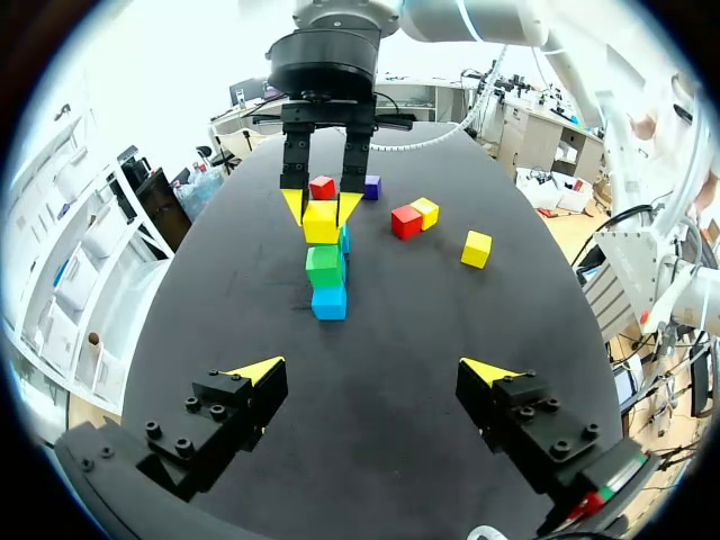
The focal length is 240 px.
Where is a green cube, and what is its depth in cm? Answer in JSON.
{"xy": [323, 264], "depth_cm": 22.0}
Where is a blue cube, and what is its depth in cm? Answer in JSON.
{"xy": [329, 300], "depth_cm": 22.9}
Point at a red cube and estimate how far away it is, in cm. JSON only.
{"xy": [406, 222], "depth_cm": 29.6}
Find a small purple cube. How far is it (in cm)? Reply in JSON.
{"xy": [374, 186], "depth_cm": 35.7}
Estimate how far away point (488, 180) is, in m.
0.412
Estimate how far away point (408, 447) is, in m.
0.164
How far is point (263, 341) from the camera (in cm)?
23.4
